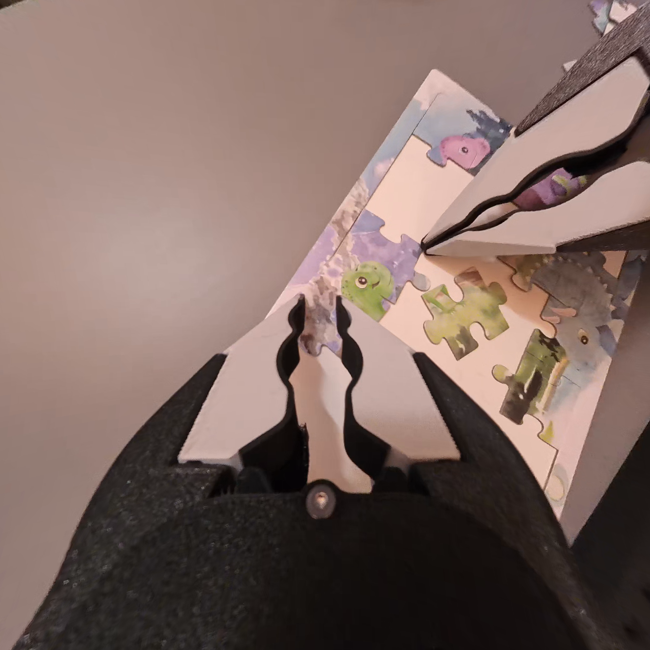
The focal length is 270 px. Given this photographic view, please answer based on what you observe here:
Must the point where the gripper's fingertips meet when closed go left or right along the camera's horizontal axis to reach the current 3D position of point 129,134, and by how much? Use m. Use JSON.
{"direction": "left", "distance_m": 0.111}

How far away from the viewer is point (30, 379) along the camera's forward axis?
0.429ft

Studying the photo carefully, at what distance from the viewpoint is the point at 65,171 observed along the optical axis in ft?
0.482

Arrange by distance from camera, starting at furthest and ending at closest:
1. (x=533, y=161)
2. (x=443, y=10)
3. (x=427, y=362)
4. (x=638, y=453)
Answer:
(x=443, y=10)
(x=638, y=453)
(x=533, y=161)
(x=427, y=362)

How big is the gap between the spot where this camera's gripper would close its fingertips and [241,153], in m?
0.104

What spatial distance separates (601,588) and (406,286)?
0.657 feet

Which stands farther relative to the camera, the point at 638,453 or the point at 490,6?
the point at 490,6

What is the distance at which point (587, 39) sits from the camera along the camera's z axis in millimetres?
235

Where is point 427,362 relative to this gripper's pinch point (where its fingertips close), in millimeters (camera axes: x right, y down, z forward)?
(34, 27, -62)

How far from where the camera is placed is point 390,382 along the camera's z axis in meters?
0.083

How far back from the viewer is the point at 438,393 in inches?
3.11

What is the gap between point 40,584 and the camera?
0.120 meters

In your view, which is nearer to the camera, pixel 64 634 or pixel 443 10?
pixel 64 634

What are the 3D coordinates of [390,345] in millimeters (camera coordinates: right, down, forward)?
(24, 7, 98)

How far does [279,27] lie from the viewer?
0.183 meters

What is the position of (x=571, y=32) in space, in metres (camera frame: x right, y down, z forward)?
(0.210, -0.249, 0.233)

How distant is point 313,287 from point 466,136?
16.2 cm

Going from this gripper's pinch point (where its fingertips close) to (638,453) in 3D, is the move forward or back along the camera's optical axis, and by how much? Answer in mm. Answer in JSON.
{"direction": "forward", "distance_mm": 28}

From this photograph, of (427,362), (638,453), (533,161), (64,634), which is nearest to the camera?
(64,634)

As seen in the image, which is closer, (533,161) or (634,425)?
(533,161)

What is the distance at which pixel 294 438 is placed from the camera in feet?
0.242

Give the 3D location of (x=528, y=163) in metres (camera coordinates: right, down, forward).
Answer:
(0.096, -0.076, 0.128)

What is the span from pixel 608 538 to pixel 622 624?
0.038 meters

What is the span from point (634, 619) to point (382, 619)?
8.68 inches

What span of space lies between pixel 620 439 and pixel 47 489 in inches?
13.06

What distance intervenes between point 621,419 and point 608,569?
9.0 cm

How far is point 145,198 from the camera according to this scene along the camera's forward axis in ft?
0.499
